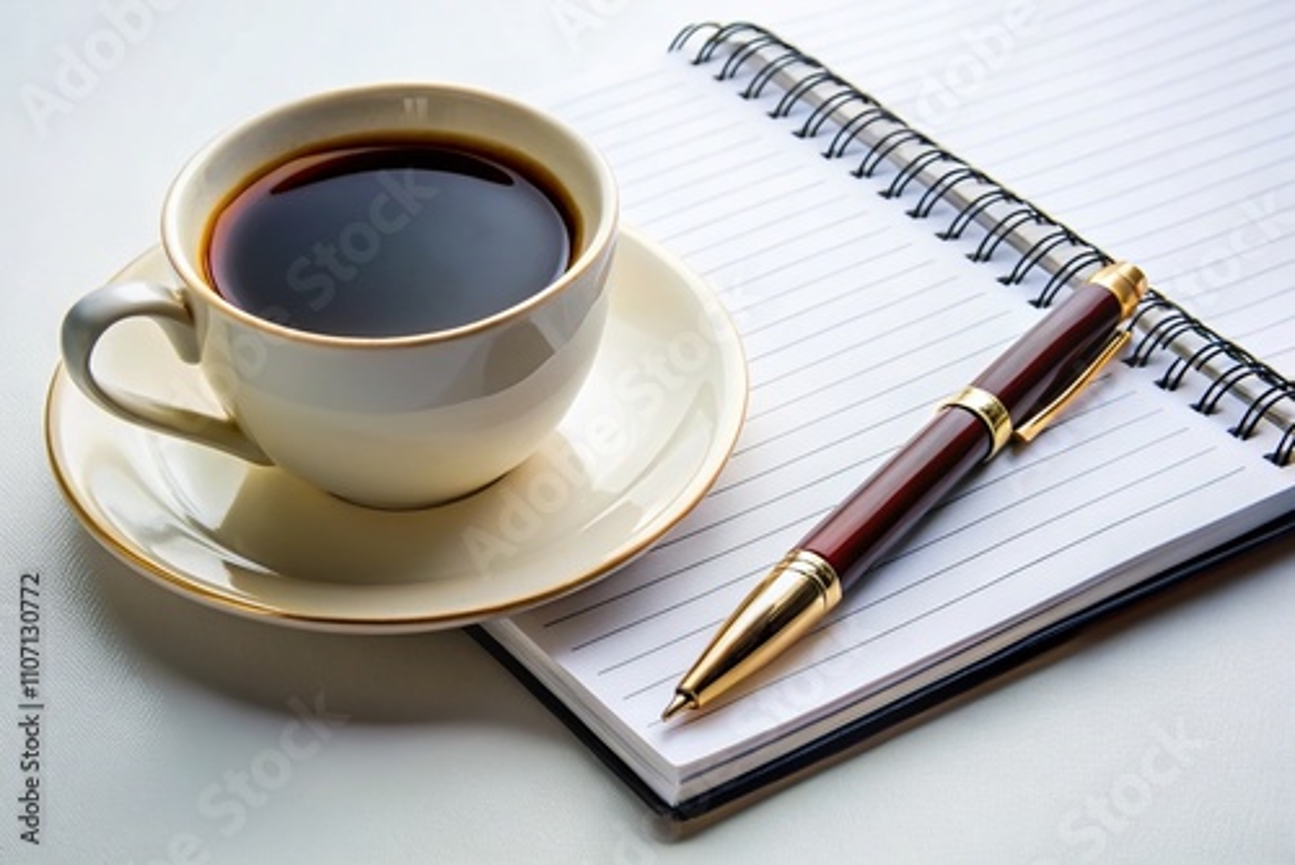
Prompt: Can you estimate how long the black coffee in cup @ (389, 236) is?
Response: Approximately 0.072 m

Prompt: What width must the gripper clear to close on the ballpoint pen?
Response: Approximately 0.012 m

Prompt: how long the gold pen clip in real life
Response: Approximately 0.043 m

Prompt: What width must the gripper clear to close on the gold pen clip?
Response: Approximately 0.004 m

Prompt: Can you estimate how wide the white coffee cup @ (369, 379) actually is?
Response: Approximately 0.102 m

Prompt: How far should the jaws open to grab the burgundy pen barrel @ (962, 436)?
Response: Approximately 0.012 m

Prompt: Estimate how far from the lens the gold pen clip is.
Response: Approximately 0.555 m

Prompt: Width across the white saucer, please.
Response: Approximately 0.128 m

